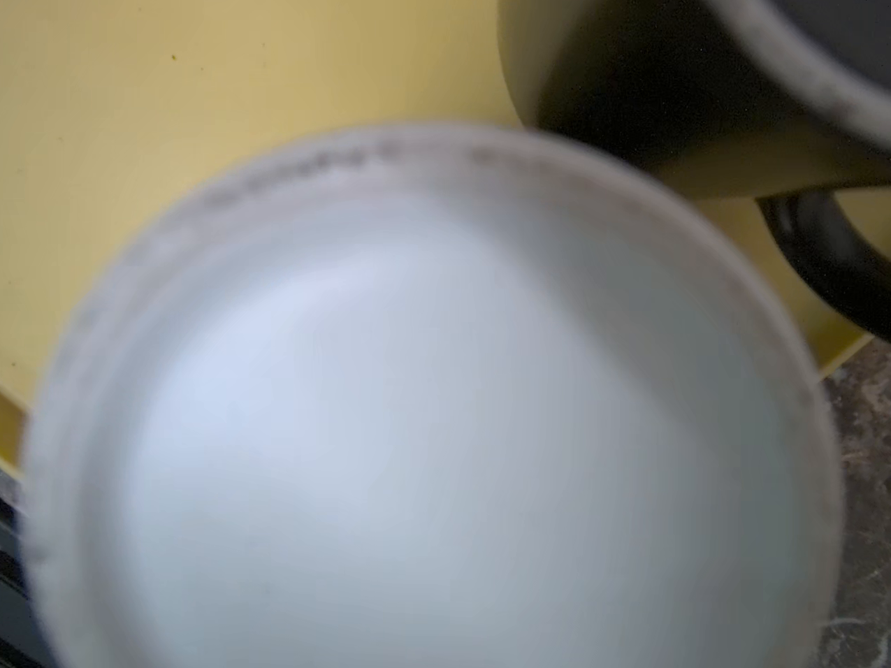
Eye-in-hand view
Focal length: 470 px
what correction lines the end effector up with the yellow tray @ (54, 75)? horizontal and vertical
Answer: left 10.8 centimeters; up 9.1 centimeters
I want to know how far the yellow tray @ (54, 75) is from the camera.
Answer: 11.8 centimeters
